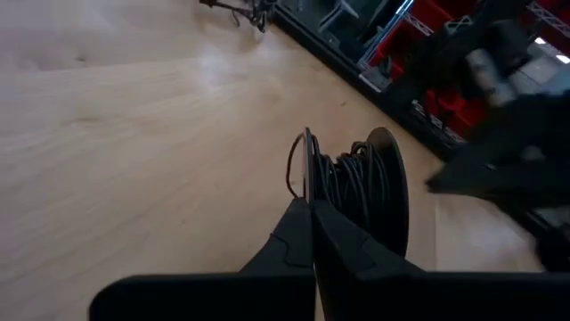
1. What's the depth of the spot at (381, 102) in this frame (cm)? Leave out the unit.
51.5
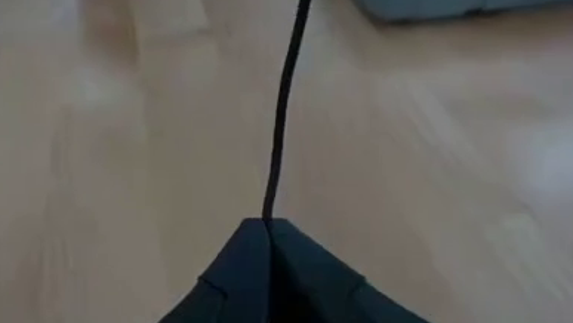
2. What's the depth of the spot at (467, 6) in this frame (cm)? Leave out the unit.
26.9
